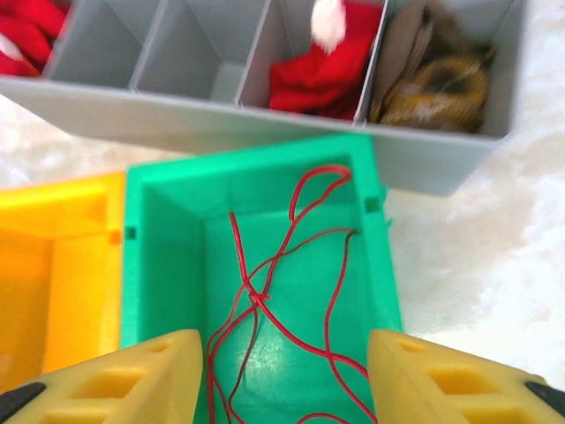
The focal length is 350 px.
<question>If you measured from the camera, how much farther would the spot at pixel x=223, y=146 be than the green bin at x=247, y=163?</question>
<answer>58mm</answer>
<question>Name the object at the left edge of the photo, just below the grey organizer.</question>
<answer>A yellow-orange plastic bin</answer>
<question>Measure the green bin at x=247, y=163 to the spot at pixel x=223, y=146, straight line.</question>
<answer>65mm</answer>
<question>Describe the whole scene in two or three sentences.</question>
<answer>A robot gripper with two yellowish fingers is held over a green bin containing tangled red cord. A yellow-orange bin sits to the left, and a grey divided organizer holding red and brown fabric items runs along the top. Everything rests on a pale, mottled surface.</answer>
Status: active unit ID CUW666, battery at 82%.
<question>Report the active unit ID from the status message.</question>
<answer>CUW666</answer>
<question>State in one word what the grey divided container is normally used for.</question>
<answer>Storage</answer>
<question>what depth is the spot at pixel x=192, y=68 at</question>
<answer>232mm</answer>
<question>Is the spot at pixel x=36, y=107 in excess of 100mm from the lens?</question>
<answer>Yes</answer>
